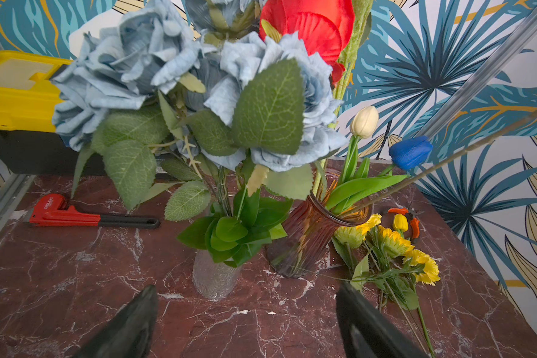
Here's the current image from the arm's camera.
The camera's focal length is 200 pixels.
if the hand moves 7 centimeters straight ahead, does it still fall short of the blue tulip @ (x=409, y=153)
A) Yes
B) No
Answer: A
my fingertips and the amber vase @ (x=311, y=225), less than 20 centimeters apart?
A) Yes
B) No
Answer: B
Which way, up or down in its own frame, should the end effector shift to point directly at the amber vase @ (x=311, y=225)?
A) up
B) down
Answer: B
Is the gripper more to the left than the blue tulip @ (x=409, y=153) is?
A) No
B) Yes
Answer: B
